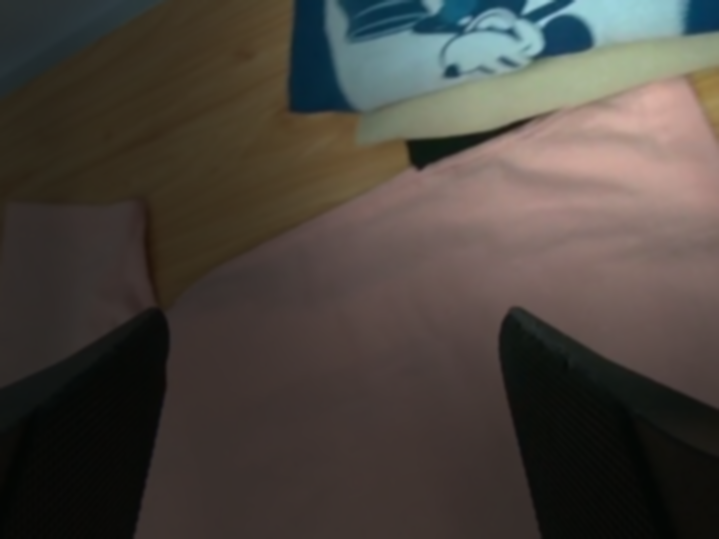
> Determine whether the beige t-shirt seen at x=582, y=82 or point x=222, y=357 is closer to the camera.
That would be the beige t-shirt seen at x=582, y=82.
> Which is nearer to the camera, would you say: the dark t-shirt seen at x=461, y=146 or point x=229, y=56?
It looks like the dark t-shirt seen at x=461, y=146 is nearer.
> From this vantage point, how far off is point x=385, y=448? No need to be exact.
That's 43 cm.
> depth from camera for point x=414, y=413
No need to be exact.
43 cm or so.
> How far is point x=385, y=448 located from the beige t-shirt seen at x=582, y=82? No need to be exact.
25 cm or so.
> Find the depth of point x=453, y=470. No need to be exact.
The camera is 41 cm from point x=453, y=470.
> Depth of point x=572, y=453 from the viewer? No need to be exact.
The camera is 11 cm from point x=572, y=453.
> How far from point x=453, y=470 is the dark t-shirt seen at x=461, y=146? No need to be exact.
My estimate is 20 cm.
